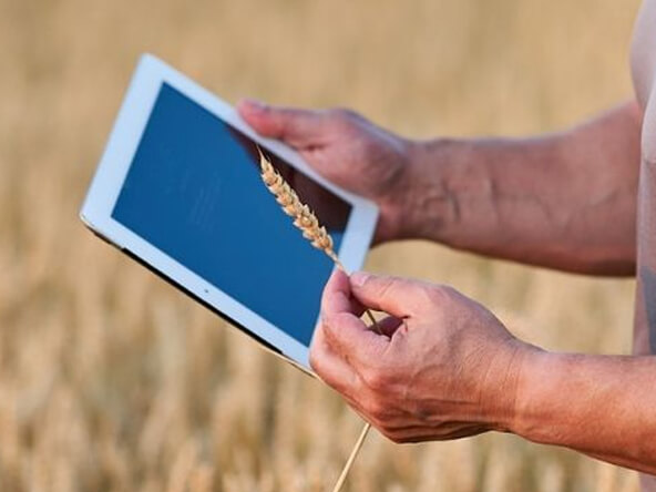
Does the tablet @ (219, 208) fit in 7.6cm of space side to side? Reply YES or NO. NO.
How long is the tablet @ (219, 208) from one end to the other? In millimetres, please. 230mm.
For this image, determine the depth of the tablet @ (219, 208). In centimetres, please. 216.5cm.
